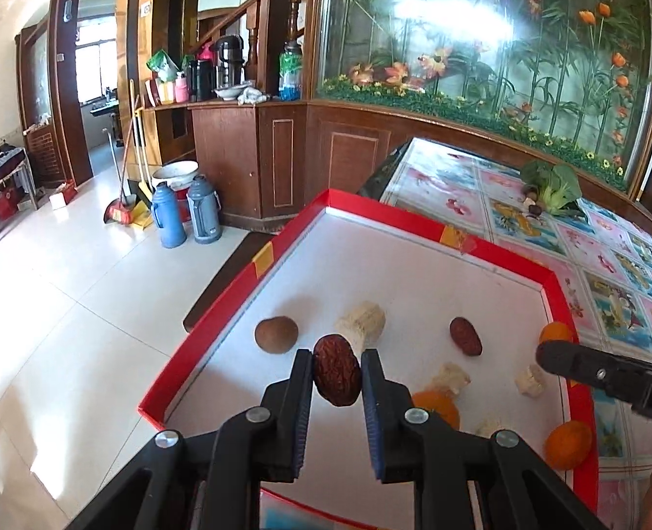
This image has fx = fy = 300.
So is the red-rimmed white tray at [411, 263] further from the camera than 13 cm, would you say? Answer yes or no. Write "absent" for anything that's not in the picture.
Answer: yes
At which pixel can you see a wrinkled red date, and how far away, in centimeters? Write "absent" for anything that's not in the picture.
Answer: [336, 376], 10.8 cm
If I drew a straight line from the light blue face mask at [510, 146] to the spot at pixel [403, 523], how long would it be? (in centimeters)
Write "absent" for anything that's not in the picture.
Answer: absent
